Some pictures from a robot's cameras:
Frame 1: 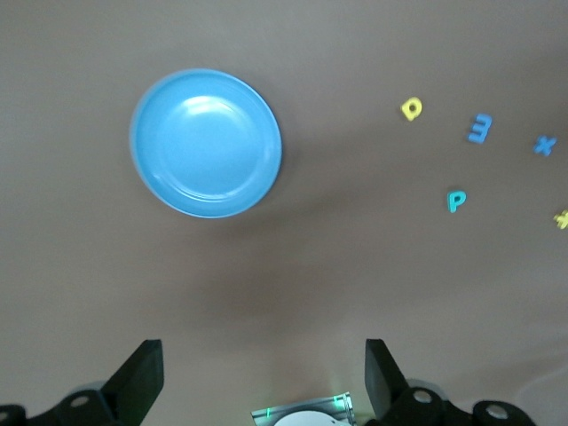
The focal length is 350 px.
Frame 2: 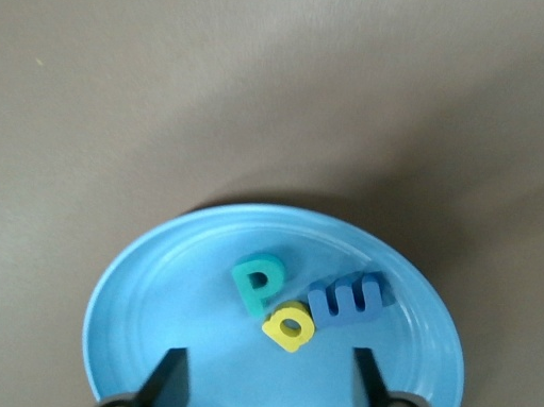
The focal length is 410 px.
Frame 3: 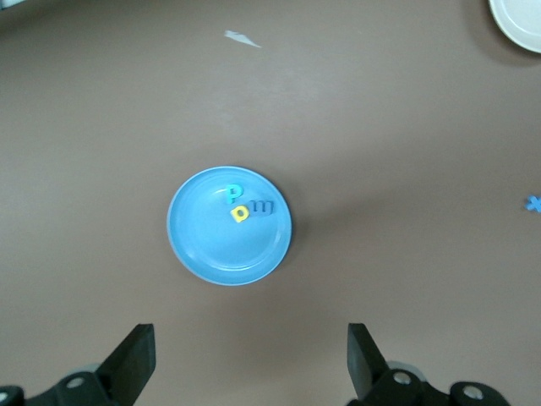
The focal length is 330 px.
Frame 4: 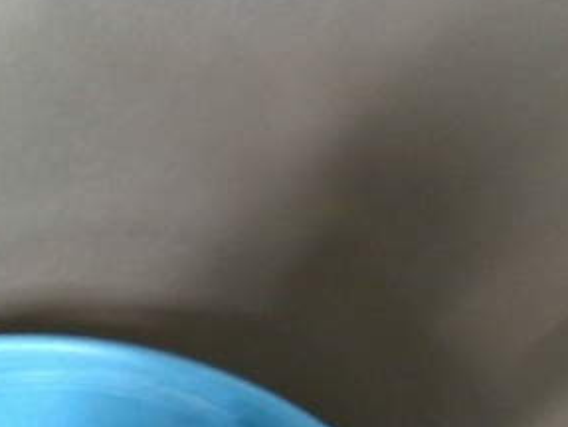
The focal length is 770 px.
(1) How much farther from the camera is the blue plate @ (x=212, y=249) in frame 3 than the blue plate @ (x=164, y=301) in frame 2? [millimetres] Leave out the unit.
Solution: 322
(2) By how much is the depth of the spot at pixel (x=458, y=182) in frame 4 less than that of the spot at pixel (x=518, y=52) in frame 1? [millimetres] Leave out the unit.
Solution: 288
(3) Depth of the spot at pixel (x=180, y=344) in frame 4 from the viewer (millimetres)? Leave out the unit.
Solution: 175
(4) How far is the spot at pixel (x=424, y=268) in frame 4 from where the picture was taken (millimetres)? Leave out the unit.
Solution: 174
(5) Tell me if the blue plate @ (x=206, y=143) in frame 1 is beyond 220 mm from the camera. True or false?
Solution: true
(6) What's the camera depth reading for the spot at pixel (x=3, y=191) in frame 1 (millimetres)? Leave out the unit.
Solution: 489
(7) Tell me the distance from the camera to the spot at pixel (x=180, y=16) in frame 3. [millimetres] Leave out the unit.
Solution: 476
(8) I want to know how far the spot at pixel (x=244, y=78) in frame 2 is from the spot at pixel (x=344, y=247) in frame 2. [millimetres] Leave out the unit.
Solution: 90
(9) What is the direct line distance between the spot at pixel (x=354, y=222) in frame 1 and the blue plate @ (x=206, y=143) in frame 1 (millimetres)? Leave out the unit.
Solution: 248
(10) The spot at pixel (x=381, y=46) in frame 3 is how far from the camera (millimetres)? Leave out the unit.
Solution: 474
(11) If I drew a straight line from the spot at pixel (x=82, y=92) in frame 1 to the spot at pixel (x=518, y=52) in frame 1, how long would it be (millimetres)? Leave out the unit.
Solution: 584
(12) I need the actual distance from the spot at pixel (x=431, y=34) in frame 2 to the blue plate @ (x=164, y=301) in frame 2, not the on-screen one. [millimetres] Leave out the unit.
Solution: 184
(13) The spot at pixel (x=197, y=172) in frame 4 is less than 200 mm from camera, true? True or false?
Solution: true
